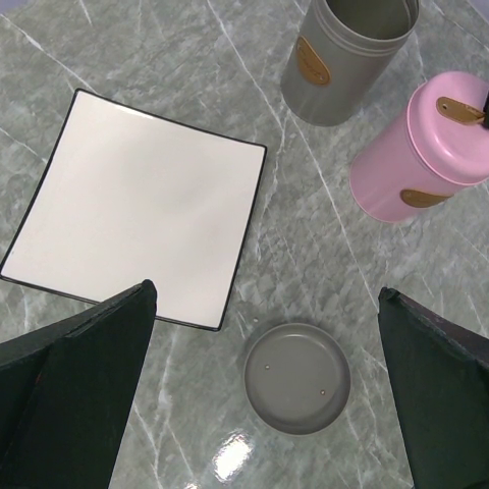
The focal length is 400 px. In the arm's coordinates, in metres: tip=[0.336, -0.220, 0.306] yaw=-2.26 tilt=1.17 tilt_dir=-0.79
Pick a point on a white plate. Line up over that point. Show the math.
White plate: at (134, 214)
Going straight down, the gripper lands at: (213, 335)
Error right in the image ≈ -0.091 m
Error up in the image ≈ 0.121 m
Image right, in the arm's axes = (cos(yaw), sin(yaw)) = (cos(-2.26), sin(-2.26)) = (-0.636, -0.772)
Image up, in the arm's axes = (-sin(yaw), cos(yaw)) = (0.772, -0.636)
Move = error right × image right + error up × image up = -0.091 × (-0.636, -0.772) + 0.121 × (0.772, -0.636) = (0.151, -0.007) m
Target = tip + move = (0.336, -0.220) + (0.151, -0.007) = (0.487, -0.227) m
Distance to move = √(0.151² + (-0.007)²) = 0.151 m
Already lined up (within 0.02 m)? 0.151 ≥ 0.02, so no
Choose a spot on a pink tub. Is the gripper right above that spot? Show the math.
Pink tub: at (431, 154)
Going straight down, the gripper lands at: (213, 335)
Error right in the image ≈ 0.172 m
Error up in the image ≈ 0.155 m
Image right, in the arm's axes = (cos(yaw), sin(yaw)) = (cos(-2.26), sin(-2.26)) = (-0.636, -0.772)
Image up, in the arm's axes = (-sin(yaw), cos(yaw)) = (0.772, -0.636)
Move = error right × image right + error up × image up = 0.172 × (-0.636, -0.772) + 0.155 × (0.772, -0.636) = (0.010, -0.231) m
Target = tip + move = (0.336, -0.220) + (0.010, -0.231) = (0.346, -0.451) m
Distance to move = √(0.010² + (-0.231)²) = 0.231 m
Lined up (within 0.02 m)? 0.231 ≥ 0.02, so no
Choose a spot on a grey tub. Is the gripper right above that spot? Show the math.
Grey tub: at (349, 55)
Going straight down, the gripper lands at: (213, 335)
Error right in the image ≈ 0.105 m
Error up in the image ≈ 0.260 m
Image right, in the arm's axes = (cos(yaw), sin(yaw)) = (cos(-2.26), sin(-2.26)) = (-0.636, -0.772)
Image up, in the arm's axes = (-sin(yaw), cos(yaw)) = (0.772, -0.636)
Move = error right × image right + error up × image up = 0.105 × (-0.636, -0.772) + 0.260 × (0.772, -0.636) = (0.134, -0.246) m
Target = tip + move = (0.336, -0.220) + (0.134, -0.246) = (0.470, -0.466) m
Distance to move = √(0.134² + (-0.246)²) = 0.280 m
Lined up (within 0.02 m)? 0.280 ≥ 0.02, so no
